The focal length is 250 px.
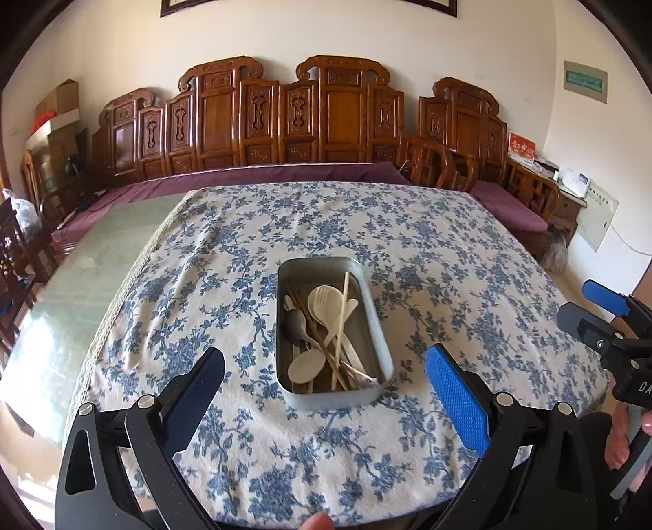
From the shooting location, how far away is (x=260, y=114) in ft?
3.711

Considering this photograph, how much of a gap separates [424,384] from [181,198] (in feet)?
2.618

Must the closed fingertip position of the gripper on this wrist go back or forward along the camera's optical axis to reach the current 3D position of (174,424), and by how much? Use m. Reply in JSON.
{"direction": "back", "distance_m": 0.067}

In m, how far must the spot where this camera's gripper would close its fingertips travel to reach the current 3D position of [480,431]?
0.089

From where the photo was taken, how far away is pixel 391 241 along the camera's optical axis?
51.3 centimetres

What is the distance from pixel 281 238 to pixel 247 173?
82.0cm

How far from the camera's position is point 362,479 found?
19.6 cm

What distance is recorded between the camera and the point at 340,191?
68.9 centimetres

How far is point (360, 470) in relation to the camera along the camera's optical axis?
0.672 ft

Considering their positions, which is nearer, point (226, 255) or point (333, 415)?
point (333, 415)

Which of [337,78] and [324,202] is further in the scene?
[337,78]

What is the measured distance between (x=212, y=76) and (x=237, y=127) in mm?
385

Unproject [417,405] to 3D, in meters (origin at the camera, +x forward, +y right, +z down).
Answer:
(0.262, 0.112, 0.155)

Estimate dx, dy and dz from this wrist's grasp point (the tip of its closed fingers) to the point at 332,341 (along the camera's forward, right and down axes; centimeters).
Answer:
(18.3, 0.9, 4.6)

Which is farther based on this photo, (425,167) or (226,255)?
(425,167)

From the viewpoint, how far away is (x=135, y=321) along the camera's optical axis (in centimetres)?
32.0

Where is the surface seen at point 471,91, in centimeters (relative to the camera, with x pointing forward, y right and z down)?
(105.5, 92.2, -117.5)

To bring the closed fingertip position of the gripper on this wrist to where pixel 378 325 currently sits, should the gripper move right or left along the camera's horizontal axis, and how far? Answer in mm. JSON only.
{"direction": "right", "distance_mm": 63}

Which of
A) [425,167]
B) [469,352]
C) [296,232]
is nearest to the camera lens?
[469,352]

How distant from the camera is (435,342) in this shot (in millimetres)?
331

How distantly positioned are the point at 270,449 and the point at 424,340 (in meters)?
0.250

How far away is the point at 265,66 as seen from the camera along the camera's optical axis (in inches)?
39.55

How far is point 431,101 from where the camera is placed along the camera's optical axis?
1126 mm

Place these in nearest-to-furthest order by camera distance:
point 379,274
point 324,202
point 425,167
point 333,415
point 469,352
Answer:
point 333,415 < point 469,352 < point 379,274 < point 324,202 < point 425,167

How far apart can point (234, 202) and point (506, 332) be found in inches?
27.44

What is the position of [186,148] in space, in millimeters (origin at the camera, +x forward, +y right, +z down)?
(1164, -821, -760)

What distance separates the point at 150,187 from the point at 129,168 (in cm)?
38.3
